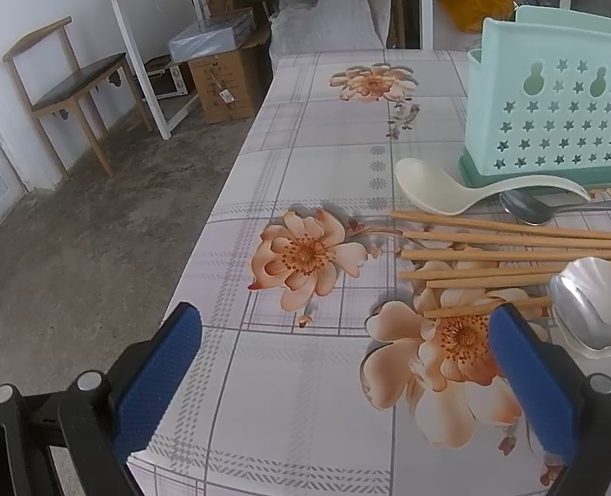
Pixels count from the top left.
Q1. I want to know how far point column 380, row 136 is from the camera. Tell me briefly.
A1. It's 33.9 centimeters away.

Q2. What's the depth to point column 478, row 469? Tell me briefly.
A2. Its depth is about 13.8 centimeters.

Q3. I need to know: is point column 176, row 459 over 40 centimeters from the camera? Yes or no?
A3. No.

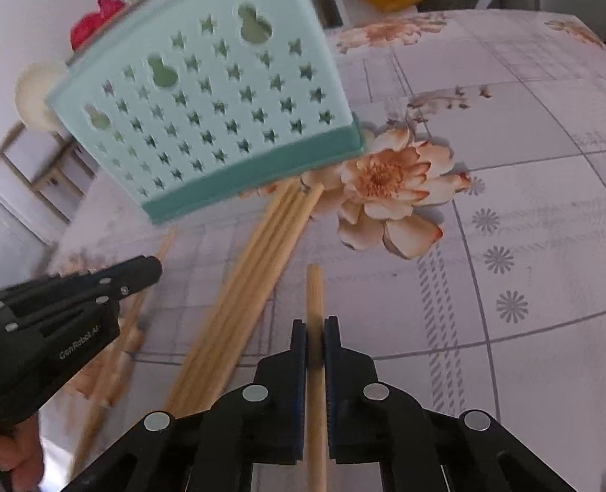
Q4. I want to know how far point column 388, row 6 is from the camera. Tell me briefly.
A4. It's 116.9 centimeters away.

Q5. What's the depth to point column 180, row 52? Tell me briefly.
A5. Its depth is about 14.5 centimeters.

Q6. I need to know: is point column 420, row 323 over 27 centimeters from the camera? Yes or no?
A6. No.

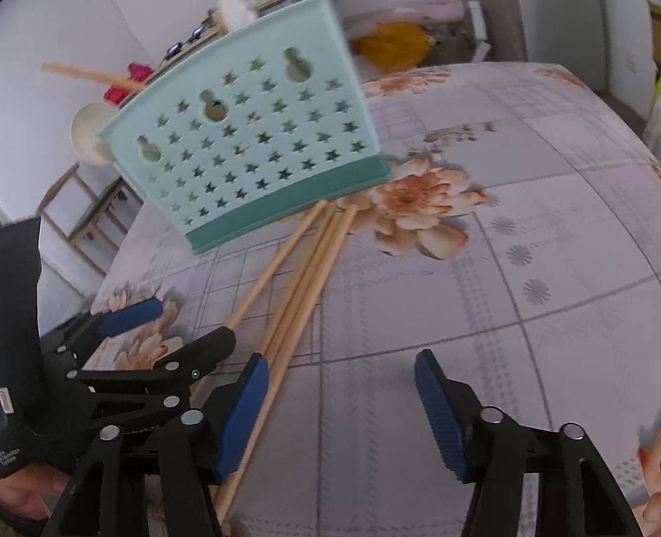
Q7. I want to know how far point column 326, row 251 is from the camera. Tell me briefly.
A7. It's 18.4 centimeters away.

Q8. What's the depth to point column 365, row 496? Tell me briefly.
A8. Its depth is about 9.1 centimeters.

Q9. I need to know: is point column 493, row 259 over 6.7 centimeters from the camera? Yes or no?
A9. Yes.

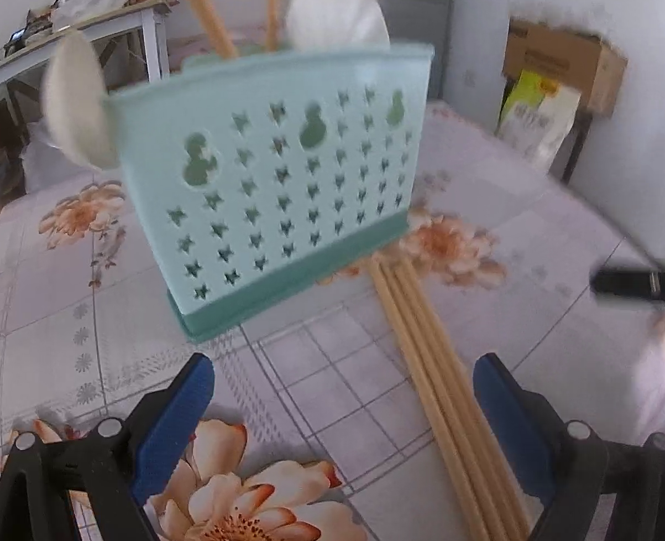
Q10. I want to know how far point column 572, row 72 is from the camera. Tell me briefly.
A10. It's 86.6 centimeters away.

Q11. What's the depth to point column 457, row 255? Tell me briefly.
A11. Its depth is about 24.9 centimeters.

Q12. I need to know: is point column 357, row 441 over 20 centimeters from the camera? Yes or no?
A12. No.

